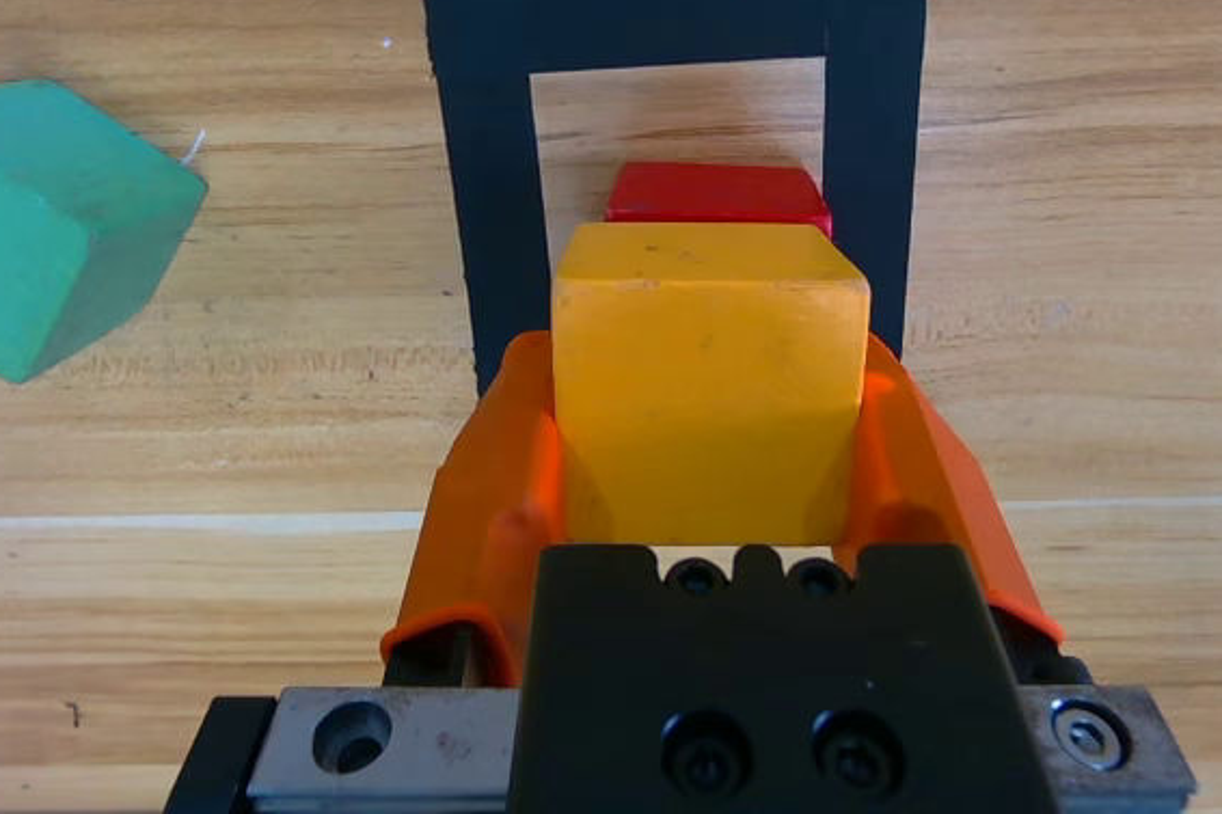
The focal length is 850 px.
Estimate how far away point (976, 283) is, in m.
0.193
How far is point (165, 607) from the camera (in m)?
0.237
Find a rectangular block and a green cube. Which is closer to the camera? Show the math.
Rectangular block: at (711, 340), depth ≈ 11.1 cm
Green cube: at (83, 210), depth ≈ 15.6 cm
Comparison: 11.1 < 15.6
Closer: rectangular block
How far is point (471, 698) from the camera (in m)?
0.075
